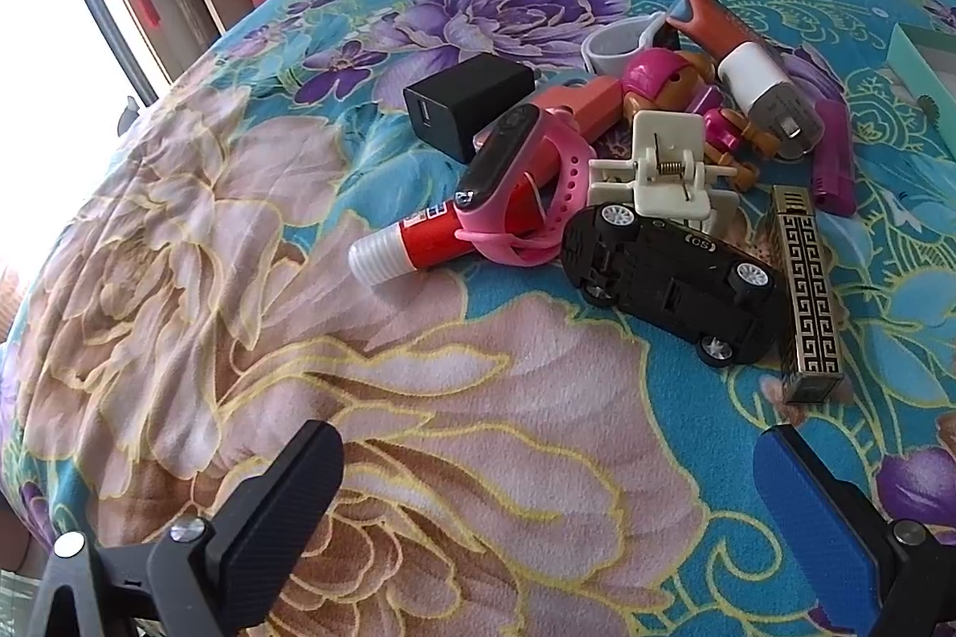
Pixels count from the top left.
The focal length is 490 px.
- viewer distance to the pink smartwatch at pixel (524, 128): 16 centimeters.
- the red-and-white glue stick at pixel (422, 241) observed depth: 17 centimeters.
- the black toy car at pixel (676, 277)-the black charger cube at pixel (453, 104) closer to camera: The black toy car.
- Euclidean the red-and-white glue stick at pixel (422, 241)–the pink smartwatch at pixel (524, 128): 6 centimeters.
